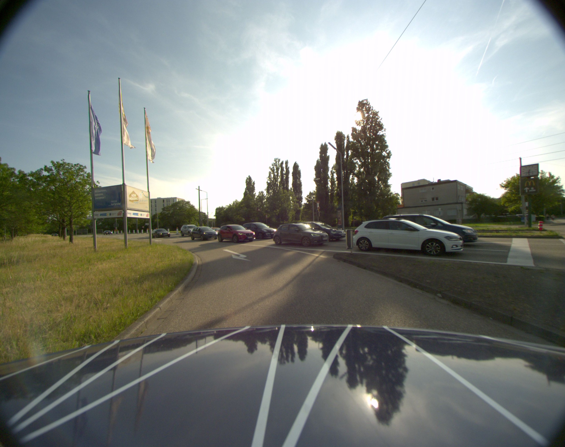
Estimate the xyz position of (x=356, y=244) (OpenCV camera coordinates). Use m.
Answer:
(3.42, 0.88, 9.31)

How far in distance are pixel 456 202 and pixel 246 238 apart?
2434 inches

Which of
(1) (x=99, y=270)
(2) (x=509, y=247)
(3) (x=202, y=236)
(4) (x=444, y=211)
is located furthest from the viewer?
(4) (x=444, y=211)

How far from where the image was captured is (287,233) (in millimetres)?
12866

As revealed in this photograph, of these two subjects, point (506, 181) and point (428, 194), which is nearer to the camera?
point (506, 181)

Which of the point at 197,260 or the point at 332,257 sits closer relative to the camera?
the point at 332,257

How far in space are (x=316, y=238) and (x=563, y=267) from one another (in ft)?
27.8

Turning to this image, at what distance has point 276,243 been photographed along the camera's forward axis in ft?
44.8

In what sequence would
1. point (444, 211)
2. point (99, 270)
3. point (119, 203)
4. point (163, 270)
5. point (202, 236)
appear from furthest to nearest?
point (444, 211), point (202, 236), point (119, 203), point (99, 270), point (163, 270)

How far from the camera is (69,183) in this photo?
20547 millimetres

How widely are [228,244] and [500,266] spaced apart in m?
15.6

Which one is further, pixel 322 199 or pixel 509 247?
pixel 322 199

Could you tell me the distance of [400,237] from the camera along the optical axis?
26.2 feet

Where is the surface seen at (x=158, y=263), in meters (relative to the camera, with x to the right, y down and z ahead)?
(-5.21, 1.55, 8.23)

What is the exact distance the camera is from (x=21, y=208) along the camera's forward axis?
21.1 meters

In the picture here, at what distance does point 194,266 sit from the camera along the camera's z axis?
315 inches

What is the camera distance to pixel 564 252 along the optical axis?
7693 millimetres

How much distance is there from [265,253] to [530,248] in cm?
1213

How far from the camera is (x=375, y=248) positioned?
8.71m

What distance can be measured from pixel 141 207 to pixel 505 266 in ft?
64.4

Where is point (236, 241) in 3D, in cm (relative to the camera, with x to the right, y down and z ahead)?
(-389, 132, 1642)

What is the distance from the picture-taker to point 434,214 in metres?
56.7

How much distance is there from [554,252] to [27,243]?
1634 inches
